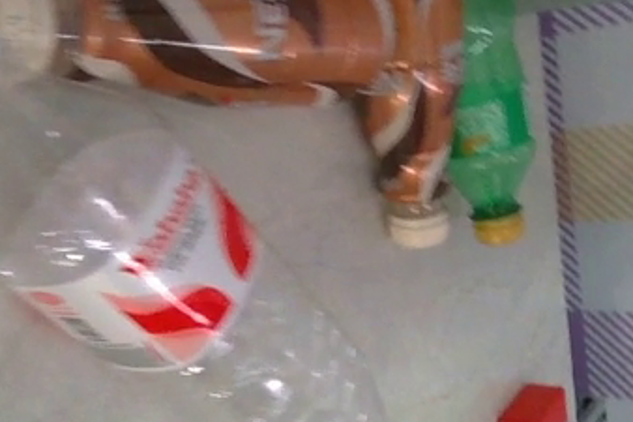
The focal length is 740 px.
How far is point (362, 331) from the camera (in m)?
0.397
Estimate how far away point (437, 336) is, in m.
0.460
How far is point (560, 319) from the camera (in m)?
0.628
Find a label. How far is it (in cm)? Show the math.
Location: (167, 293)
Edge pixels: (86, 342), (239, 210)
Size in pixels = √((239 − 86)² + (342 − 210)²) = 202 px
Real size ≈ 6.3 cm
Depth = focal length × real size ÷ size in pixels = 740 × 6.3 ÷ 202 = 23.1 cm
